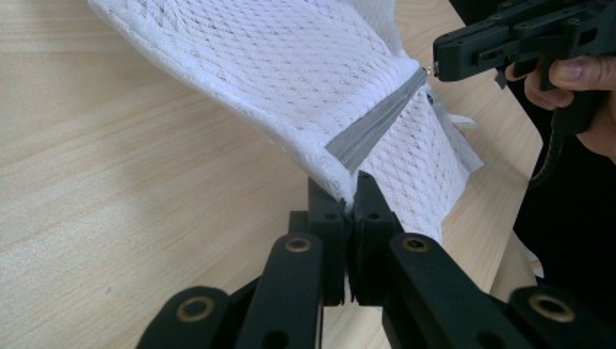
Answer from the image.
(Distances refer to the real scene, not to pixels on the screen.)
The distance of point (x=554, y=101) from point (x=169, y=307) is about 27.2 centimeters.
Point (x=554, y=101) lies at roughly 22.3 centimeters from the camera.
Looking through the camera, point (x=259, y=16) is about 20.2 centimeters away.
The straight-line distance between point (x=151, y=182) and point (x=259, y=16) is 12.7 centimeters.
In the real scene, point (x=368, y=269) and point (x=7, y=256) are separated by 12.0 centimeters, point to point.
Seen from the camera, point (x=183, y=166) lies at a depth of 15.2 centimeters.
